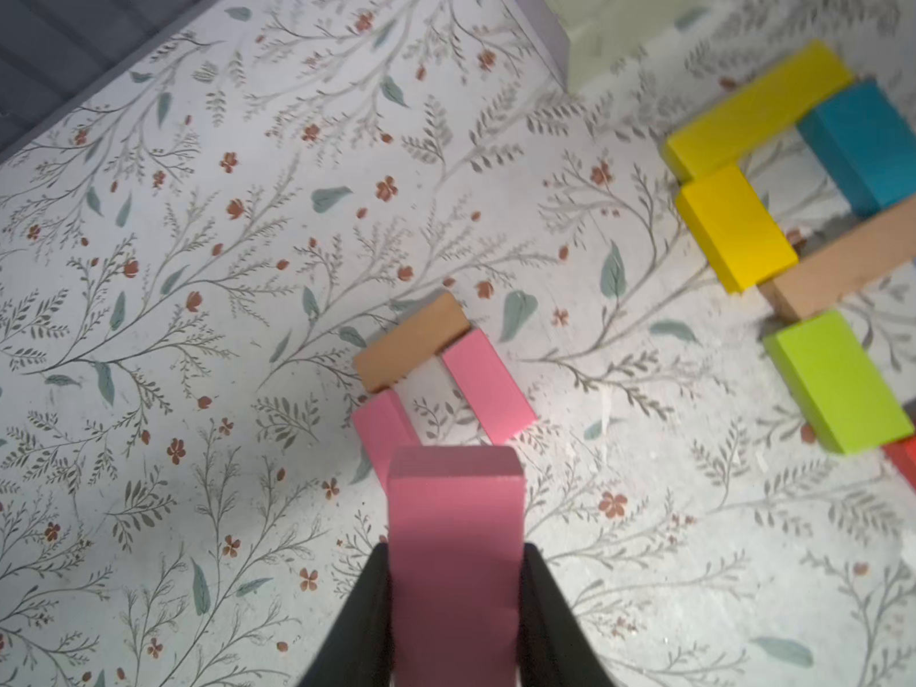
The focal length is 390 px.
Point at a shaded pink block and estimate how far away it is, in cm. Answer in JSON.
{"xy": [382, 424], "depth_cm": 23.4}
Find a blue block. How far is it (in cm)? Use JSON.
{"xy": [869, 149], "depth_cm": 19.2}
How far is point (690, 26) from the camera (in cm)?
23.6
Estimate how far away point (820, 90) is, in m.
0.20
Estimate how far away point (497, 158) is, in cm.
25.5
